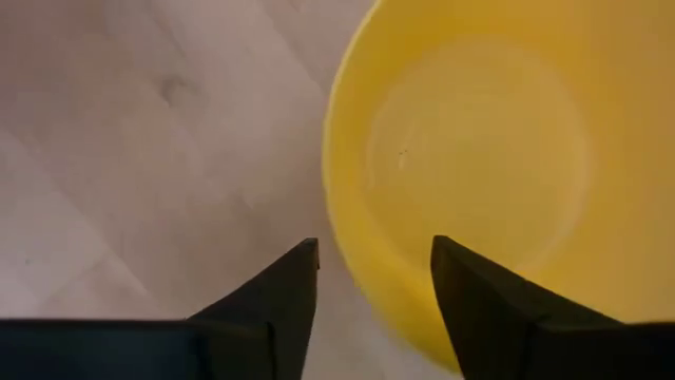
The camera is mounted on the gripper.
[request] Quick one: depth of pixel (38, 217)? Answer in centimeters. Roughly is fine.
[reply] 11 centimeters
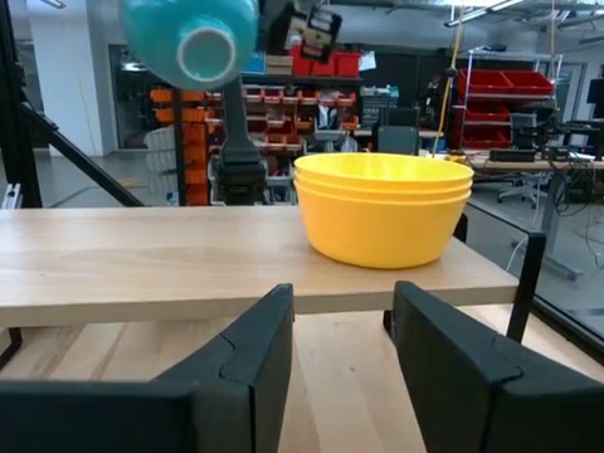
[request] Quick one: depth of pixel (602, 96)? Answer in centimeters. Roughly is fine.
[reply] 405 centimeters
